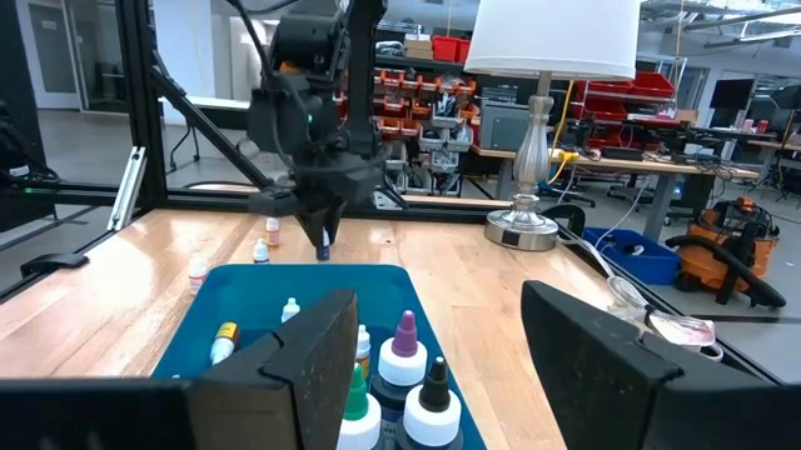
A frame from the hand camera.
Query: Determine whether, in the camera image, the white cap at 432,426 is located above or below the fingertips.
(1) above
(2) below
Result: 2
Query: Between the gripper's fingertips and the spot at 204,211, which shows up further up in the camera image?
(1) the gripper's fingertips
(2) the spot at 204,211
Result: 2
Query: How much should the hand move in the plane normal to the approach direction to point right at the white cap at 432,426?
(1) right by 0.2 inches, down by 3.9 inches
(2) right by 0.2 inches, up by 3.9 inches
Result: 1
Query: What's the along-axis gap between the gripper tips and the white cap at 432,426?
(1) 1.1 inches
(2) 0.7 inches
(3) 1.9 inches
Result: 3
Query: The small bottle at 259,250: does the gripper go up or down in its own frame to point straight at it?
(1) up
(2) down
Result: 2
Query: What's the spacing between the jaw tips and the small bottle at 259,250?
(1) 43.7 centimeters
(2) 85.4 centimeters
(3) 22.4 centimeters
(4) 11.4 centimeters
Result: 1
